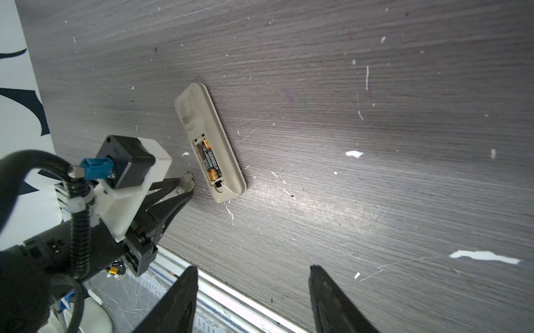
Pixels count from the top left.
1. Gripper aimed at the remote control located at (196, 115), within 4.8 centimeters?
No
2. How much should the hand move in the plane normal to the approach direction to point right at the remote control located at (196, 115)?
6.4 centimeters to the left, then 4.2 centimeters up
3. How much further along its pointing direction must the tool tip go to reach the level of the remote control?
15.4 centimeters
